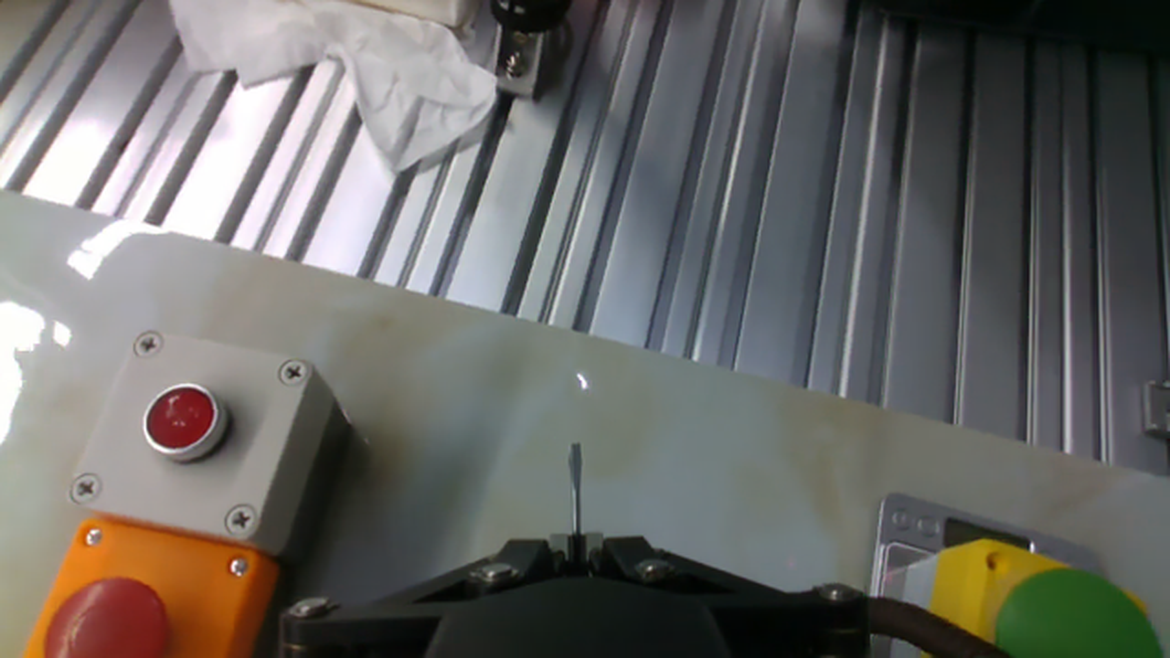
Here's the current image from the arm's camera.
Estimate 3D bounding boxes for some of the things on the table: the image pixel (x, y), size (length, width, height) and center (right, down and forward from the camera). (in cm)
gray electronic device: [202, 437], [7.2, 7.1, 9.3], [-15.0, 5.2, 34.7] cm

